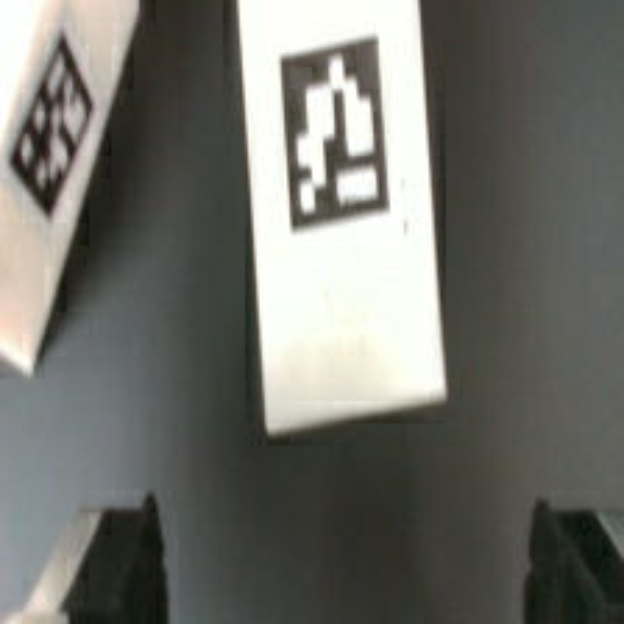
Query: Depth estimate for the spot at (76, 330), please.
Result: The depth at the spot at (76, 330) is 4.7 inches.
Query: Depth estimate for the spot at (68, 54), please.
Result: The depth at the spot at (68, 54) is 4.0 inches.
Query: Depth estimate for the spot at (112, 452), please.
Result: The depth at the spot at (112, 452) is 4.7 inches.
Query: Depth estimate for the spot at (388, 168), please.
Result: The depth at the spot at (388, 168) is 3.4 inches.
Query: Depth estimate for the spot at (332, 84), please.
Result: The depth at the spot at (332, 84) is 3.5 inches.
